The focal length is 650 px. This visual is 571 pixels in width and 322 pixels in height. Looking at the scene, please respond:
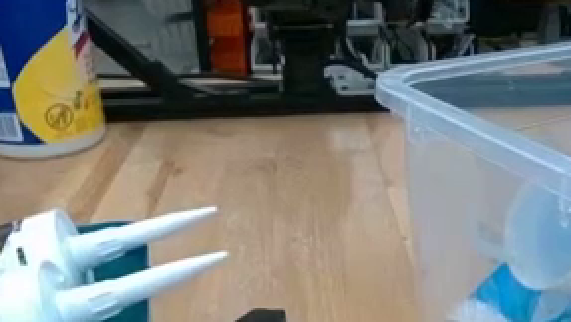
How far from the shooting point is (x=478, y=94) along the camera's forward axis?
0.308 m

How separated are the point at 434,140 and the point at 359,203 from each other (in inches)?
10.25

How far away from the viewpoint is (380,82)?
0.290m

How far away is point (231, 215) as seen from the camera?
51.5 cm

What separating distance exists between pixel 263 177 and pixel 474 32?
2012mm

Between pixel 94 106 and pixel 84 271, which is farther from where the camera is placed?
pixel 94 106

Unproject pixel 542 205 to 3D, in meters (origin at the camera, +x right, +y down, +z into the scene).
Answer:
(0.090, 0.015, 0.217)

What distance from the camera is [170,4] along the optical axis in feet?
10.168

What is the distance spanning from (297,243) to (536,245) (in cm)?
25.4

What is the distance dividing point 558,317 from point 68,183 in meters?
0.463

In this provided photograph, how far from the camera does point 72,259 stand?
31.6 cm

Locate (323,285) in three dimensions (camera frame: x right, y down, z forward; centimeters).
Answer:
(2.5, 8.0, 41.2)

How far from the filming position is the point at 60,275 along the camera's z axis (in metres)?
0.294

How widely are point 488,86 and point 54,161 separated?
0.461 metres

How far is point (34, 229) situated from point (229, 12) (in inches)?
104.19

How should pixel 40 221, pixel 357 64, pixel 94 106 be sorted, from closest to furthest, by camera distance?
pixel 40 221
pixel 94 106
pixel 357 64

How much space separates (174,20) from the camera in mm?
3121

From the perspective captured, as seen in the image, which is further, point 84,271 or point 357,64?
point 357,64

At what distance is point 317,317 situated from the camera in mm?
380

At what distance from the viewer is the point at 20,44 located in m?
0.611

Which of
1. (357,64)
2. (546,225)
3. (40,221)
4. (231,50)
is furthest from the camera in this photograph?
(231,50)

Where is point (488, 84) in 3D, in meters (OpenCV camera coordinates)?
(0.099, -0.038, 0.309)
